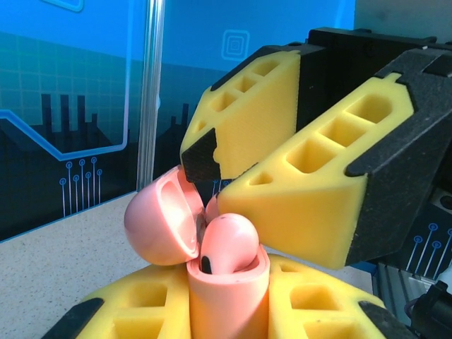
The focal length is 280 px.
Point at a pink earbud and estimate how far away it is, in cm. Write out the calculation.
Location: (229, 244)
Opposite edges: (202, 244), (258, 244)
Size in pixels = 258 − 202 = 56 px
Actual size ≈ 1.4 cm
Depth = focal length × actual size ÷ size in pixels = 280 × 1.4 ÷ 56 = 7.0 cm
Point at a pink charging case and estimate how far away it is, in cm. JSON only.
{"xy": [226, 300], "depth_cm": 6.1}
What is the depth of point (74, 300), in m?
0.44
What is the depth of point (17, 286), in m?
0.45
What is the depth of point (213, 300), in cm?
6.3
